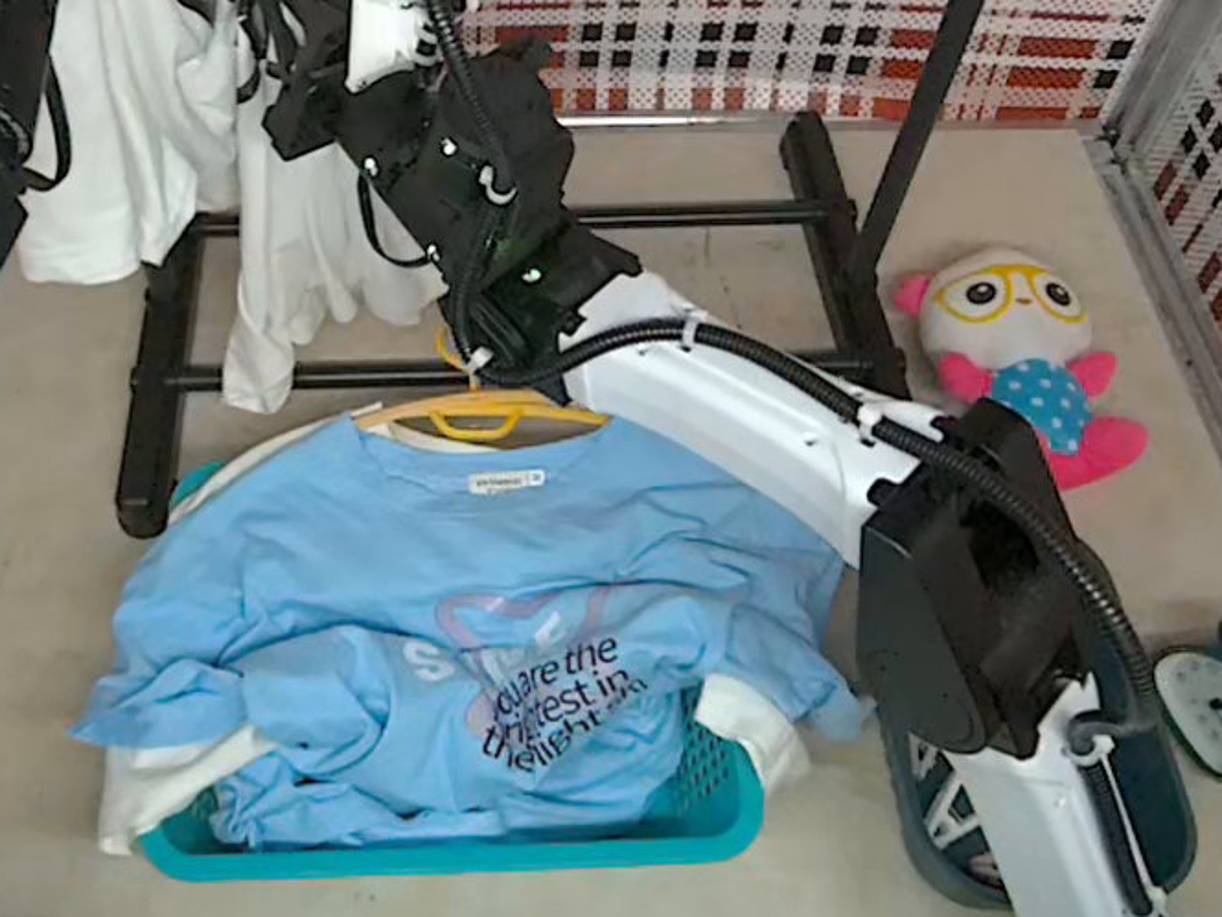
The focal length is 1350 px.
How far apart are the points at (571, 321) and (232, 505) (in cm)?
31.3
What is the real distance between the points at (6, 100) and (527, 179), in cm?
24.5
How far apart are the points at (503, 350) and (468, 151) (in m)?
0.109
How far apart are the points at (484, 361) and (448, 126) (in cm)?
12.0
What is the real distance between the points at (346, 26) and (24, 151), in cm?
23.9
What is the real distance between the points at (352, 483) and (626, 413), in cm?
26.9
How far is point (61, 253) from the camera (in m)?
0.689
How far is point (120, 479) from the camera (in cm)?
98.8
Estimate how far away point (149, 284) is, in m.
1.064
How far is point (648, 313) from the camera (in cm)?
64.5
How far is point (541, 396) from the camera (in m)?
0.678
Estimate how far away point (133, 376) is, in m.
1.026
